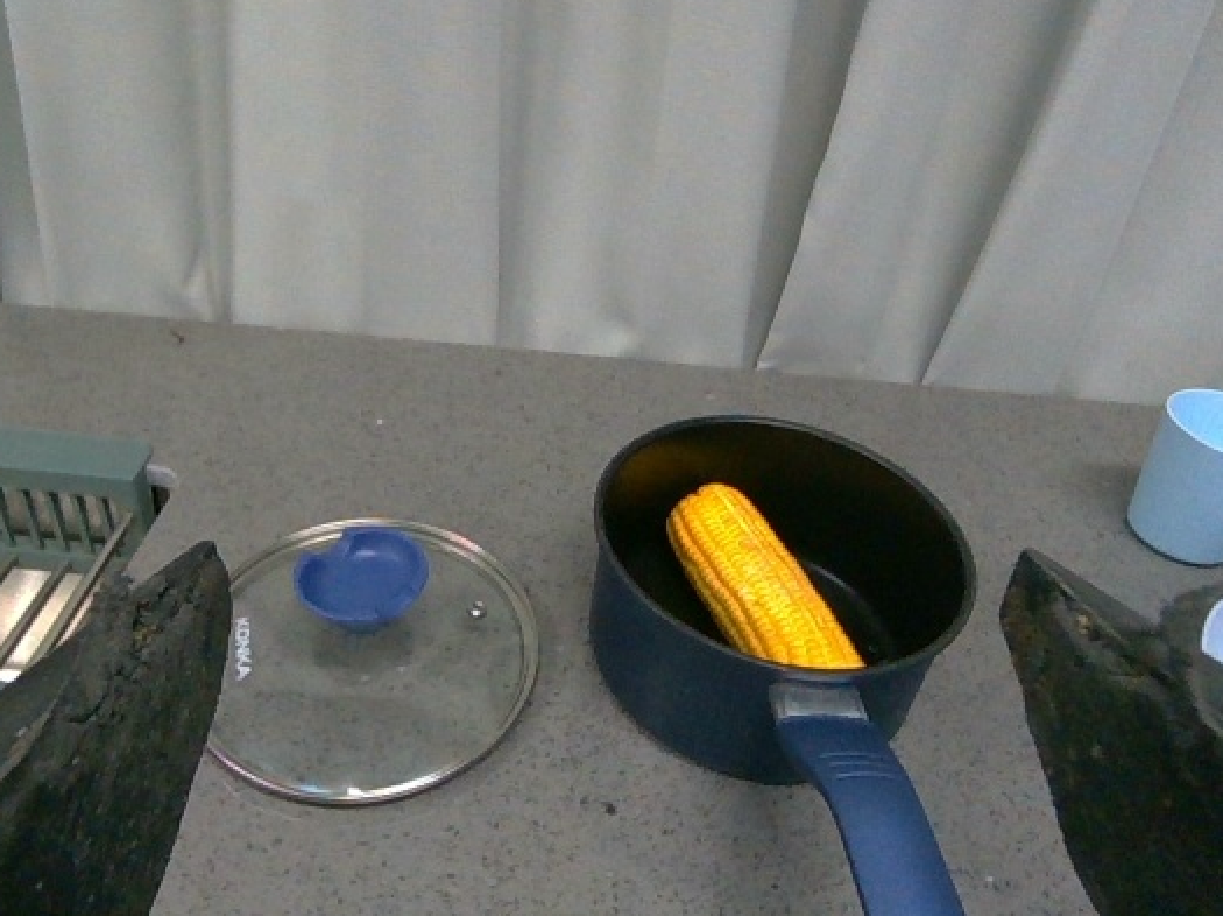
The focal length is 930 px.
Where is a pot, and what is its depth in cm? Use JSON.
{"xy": [874, 539], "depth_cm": 47.6}
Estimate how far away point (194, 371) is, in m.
0.665
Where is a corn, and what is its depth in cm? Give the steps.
Location: (769, 614)
Edges: (718, 621), (798, 565)
Size in pixels = √((798 − 718)² + (621 − 565)²) = 98 px
True size ≈ 4.6 cm
Depth = focal length × true size ÷ size in pixels = 930 × 4.6 ÷ 98 = 43.7 cm
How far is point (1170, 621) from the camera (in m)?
0.513
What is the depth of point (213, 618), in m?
0.093
